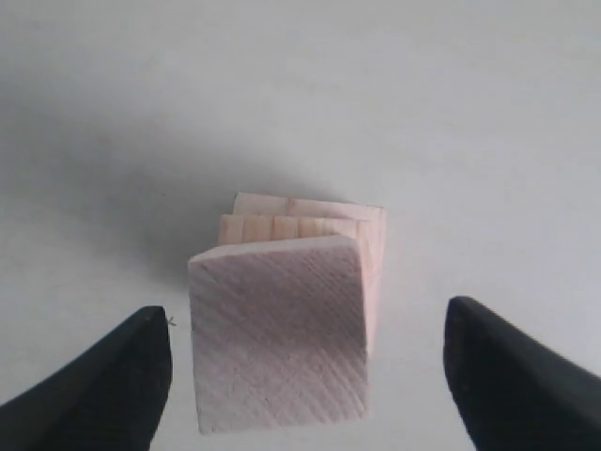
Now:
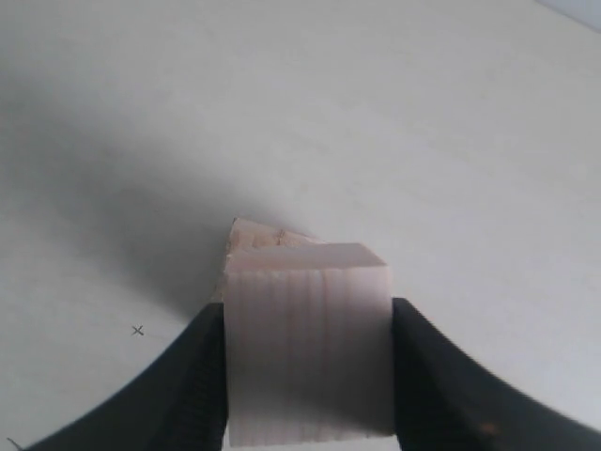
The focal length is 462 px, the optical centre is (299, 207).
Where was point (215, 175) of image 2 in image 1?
[220, 144]
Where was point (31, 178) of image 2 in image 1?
[34, 180]
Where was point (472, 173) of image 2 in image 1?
[517, 89]
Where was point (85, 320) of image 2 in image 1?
[116, 317]
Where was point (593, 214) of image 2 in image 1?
out of view
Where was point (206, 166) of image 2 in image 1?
[208, 137]
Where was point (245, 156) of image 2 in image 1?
[249, 117]
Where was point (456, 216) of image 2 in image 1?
[503, 143]
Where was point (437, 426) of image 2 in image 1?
on the gripper
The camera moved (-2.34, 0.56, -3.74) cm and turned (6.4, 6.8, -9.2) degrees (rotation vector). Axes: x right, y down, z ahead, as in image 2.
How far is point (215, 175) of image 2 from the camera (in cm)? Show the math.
Match in image 1: (220, 144)
Lens distortion: small
Corrected for the turn = (220, 144) rotated by (-6.4, -6.8, 9.2) degrees = (171, 178)
Parallax in x = 171 - 215 = -44 px
Pixels from centre = 171 - 299 = -128 px
Depth = (focal length · move right - pixels from centre · move ahead) / parallax = (462 · (-2.34) - (-128) · (-3.74)) / (-44) = (-1081.08 - 478.72) / (-44) = -1559.8 / (-44) = 35.4 cm
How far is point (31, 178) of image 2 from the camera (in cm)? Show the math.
Match in image 1: (34, 180)
Lens distortion: small
Corrected for the turn = (34, 180) rotated by (-6.4, -6.8, 9.2) degrees = (-38, 182)
Parallax in x = -38 - 31 = -69 px
Pixels from centre = -38 - 299 = -337 px
Depth = (focal length · move right - pixels from centre · move ahead) / parallax = (462 · (-2.34) - (-337) · (-3.74)) / (-69) = (-1081.08 - 1260.38) / (-69) = -2341.46 / (-69) = 33.9 cm
